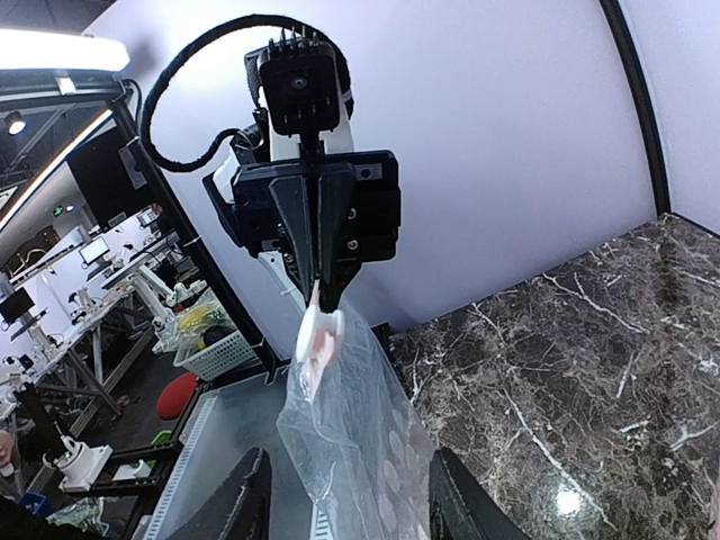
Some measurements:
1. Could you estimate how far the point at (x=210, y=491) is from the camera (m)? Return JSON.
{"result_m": 0.598}
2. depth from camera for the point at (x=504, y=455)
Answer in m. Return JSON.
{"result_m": 0.429}
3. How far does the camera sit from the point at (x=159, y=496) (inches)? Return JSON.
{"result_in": 24.8}
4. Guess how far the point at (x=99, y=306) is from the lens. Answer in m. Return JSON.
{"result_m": 3.339}
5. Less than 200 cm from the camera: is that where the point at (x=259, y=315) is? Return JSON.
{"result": true}
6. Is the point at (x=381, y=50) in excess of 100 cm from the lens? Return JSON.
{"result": false}
